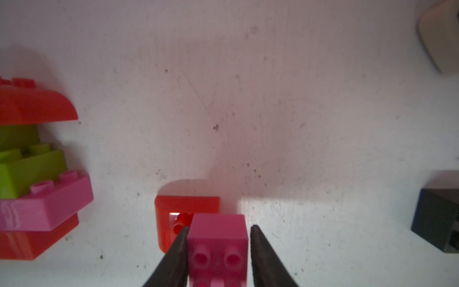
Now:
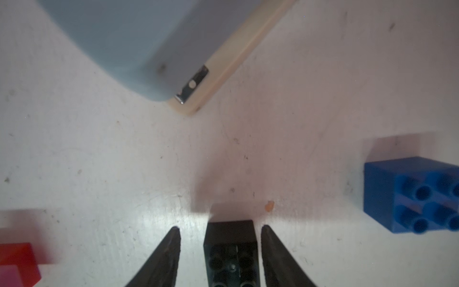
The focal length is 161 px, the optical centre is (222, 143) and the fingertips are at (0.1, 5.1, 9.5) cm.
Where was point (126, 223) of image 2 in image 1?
[334, 183]
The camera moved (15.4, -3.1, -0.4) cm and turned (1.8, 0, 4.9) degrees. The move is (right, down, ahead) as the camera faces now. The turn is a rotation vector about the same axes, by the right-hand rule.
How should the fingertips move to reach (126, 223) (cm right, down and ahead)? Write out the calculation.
Same point in image 1: (334, 183)
Lens distortion: small
Corrected for the turn = (334, 183) rotated by (-1.8, 0, -4.9) degrees = (338, 179)
Disparity in x = 338 - 126 = 212 px
Pixels from centre = 338 - 222 = 116 px
Depth = (focal length * move right - pixels from centre * move ahead) / disparity = (161 * 15.4 - 116 * (-0.4)) / 212 = (2479.4 - (-46.4)) / 212 = 2525.8 / 212 = 11.9 cm
Right of the camera ~ -7.1 cm
Down from the camera ~ 5.5 cm
Offset = (right, down, depth) - fingertips = (-7.1, 5.5, 11.9) - (0.1, 5.1, 9.5) = (-7.2, 0.4, 2.4) cm
Would the fingertips close on that exact spot? no
